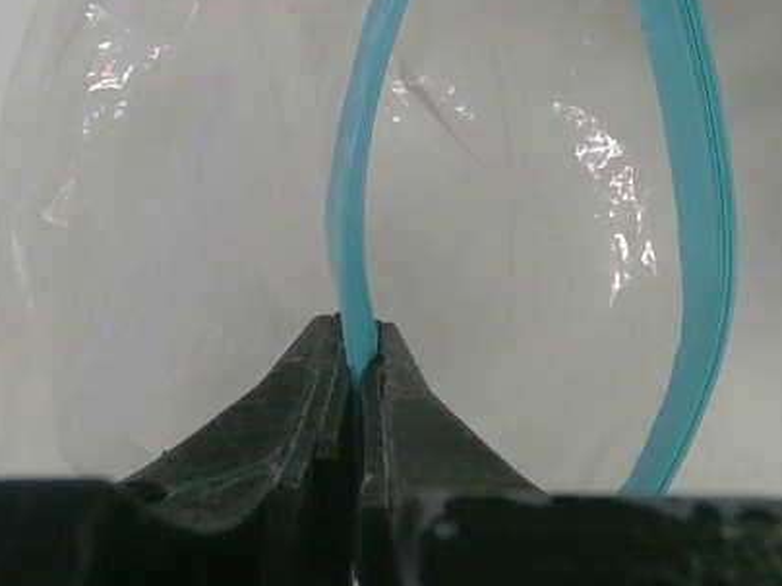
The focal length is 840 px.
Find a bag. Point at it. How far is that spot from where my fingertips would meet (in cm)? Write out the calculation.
Where the fingertips would meet: pixel (362, 333), depth ≈ 14.9 cm
Bag: pixel (421, 153), depth ≈ 39.2 cm
Forward = object depth − fingertip depth = 39.2 − 14.9 = 24.3 cm
Right of the fingertips ≈ 2.0 cm
Down from the fingertips ≈ -5.7 cm
Distance = √(forward² + right² + down²) = √(24.3² + 2.0² + (-5.7)²) = 25.0 cm
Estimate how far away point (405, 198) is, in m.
0.382
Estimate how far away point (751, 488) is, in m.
0.350
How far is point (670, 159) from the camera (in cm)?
40.9
